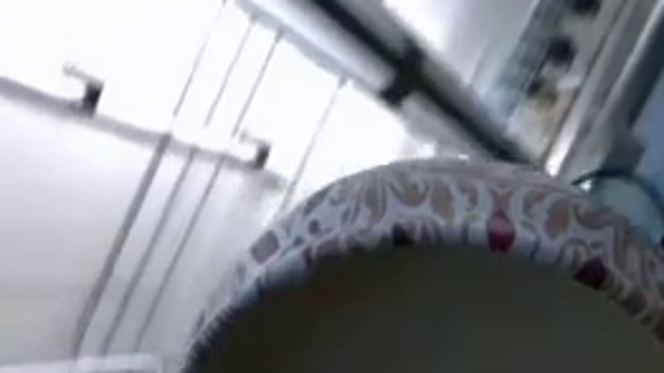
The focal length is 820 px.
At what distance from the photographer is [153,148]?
2.782 meters

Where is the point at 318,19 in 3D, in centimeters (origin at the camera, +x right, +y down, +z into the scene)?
(-3.0, -36.4, 187.3)

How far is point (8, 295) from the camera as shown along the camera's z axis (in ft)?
8.436

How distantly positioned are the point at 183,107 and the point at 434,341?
2.777 m

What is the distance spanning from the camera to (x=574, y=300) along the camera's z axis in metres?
0.083

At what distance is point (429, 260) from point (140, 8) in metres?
2.520

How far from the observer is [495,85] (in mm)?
3968

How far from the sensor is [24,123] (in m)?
2.339

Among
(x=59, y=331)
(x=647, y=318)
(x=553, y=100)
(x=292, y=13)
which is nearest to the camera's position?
(x=647, y=318)

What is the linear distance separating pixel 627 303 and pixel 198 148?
2.933 meters

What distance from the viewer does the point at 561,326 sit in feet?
0.276

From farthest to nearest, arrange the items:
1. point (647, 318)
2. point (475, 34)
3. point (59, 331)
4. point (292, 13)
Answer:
point (475, 34), point (59, 331), point (292, 13), point (647, 318)

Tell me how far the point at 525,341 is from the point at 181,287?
3253 millimetres

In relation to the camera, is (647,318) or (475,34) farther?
(475,34)

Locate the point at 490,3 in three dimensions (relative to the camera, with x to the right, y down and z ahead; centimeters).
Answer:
(69.1, -78.1, 365.8)

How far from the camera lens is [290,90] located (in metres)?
3.206

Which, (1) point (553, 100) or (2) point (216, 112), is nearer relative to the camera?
(2) point (216, 112)

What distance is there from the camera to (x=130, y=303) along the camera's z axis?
120.10 inches

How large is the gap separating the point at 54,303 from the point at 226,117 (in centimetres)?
87.9

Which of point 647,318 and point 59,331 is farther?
point 59,331

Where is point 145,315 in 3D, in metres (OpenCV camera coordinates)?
(-0.719, 0.504, 3.146)

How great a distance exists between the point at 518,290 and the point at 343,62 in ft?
6.599

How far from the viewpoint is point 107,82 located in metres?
2.508
